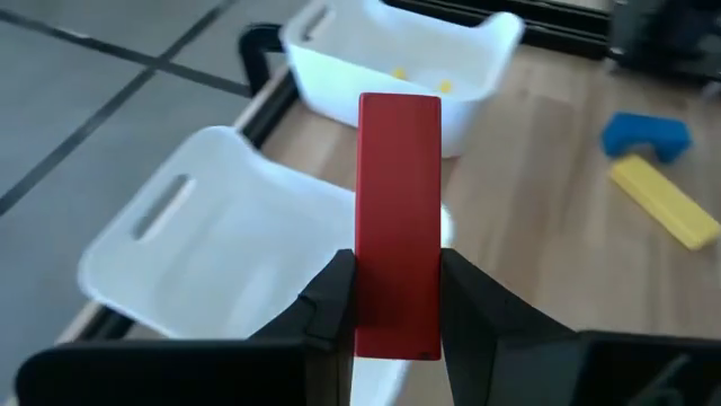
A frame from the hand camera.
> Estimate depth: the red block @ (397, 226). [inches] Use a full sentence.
Relative to the camera, the red block @ (397, 226) sits at a depth of 4.0 inches.
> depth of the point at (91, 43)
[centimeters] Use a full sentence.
Along the camera's viewing axis, the point at (91, 43) is 193.8 centimeters out.
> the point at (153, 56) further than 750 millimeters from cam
Yes
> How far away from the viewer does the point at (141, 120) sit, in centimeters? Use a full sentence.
The distance from the camera to the point at (141, 120) is 162.7 centimeters.
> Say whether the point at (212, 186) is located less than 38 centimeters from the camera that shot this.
Yes
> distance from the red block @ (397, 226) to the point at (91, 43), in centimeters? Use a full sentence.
Going straight from the red block @ (397, 226) to the point at (91, 43) covers 250.8 centimeters.
